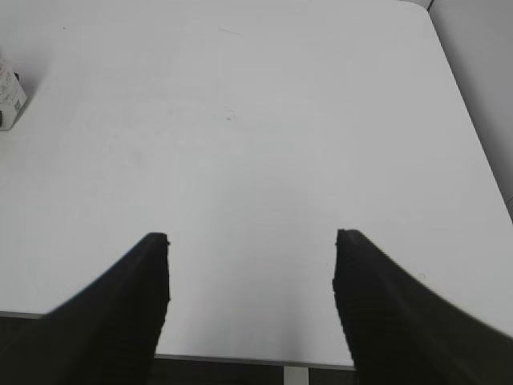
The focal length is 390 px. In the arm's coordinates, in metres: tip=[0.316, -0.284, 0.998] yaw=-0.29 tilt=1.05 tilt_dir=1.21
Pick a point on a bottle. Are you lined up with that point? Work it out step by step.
Bottle: pixel (10, 95)
Spot straight below the gripper: (217, 382)
Error right in the image ≈ -0.226 m
Error up in the image ≈ 0.268 m
Image right, in the arm's axes = (cos(yaw), sin(yaw)) = (cos(-0.29), sin(-0.29)) = (0.958, -0.286)
Image up, in the arm's axes = (-sin(yaw), cos(yaw)) = (0.286, 0.958)
Move = error right × image right + error up × image up = -0.226 × (0.958, -0.286) + 0.268 × (0.286, 0.958) = (-0.140, 0.321) m
Goal = tip + move = (0.316, -0.284) + (-0.140, 0.321) = (0.176, 0.037) m
Length of the move = √((-0.140)² + 0.321²) = 0.350 m
Lined up (within 0.02 m)? 0.350 ≥ 0.02, so no
